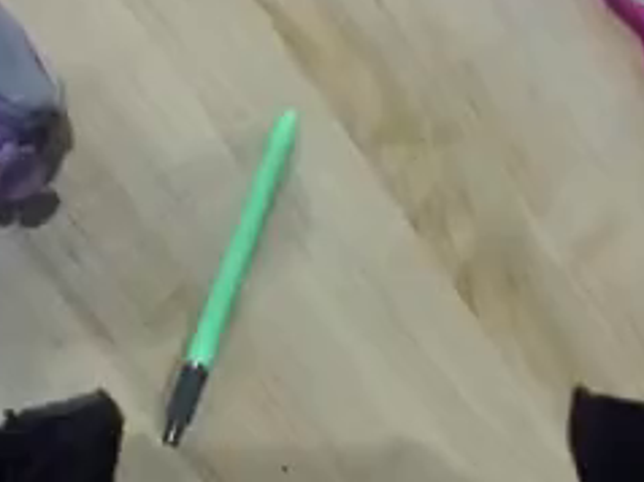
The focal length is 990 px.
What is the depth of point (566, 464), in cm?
44.3
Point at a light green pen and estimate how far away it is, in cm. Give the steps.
Location: (282, 139)
Edge pixels: (168, 442), (291, 112)
Apparent span = sqrt((291 - 168)^2 + (442 - 112)^2) = 352 px
Real span: about 14.4 cm
Depth = focal length * real span / apparent span = 990 * 14.4 / 352 = 40.5 cm
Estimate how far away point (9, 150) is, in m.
0.318
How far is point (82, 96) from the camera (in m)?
0.389
